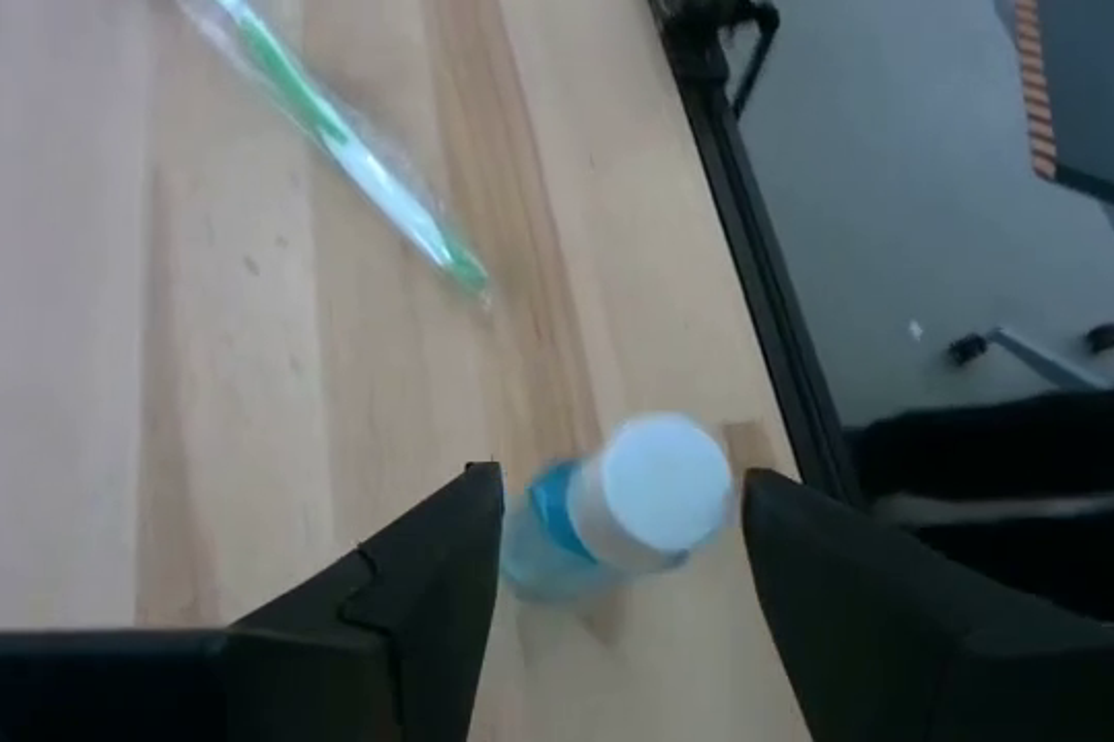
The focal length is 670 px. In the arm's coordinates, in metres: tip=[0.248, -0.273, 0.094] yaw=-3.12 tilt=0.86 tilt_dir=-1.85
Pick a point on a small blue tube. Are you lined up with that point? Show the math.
Small blue tube: at (607, 514)
Spot straight below the gripper: (624, 493)
Error right in the picture ≈ -0.005 m
Error up in the picture ≈ -0.004 m
Picture right, in the arm's axes = (cos(yaw), sin(yaw)) = (cos(-3.12), sin(-3.12)) = (-1.000, -0.022)
Picture up, in the arm's axes = (-sin(yaw), cos(yaw)) = (0.022, -1.000)
Move = error right × picture right + error up × picture up = -0.005 × (-1.000, -0.022) + (-0.004) × (0.022, -1.000) = (0.005, 0.004) m
New position = tip + move = (0.248, -0.273) + (0.005, 0.004) = (0.253, -0.269) m
Distance to move = √(0.005² + 0.004²) = 0.006 m
Lined up (within 0.02 m)? 0.006 < 0.02, so yes
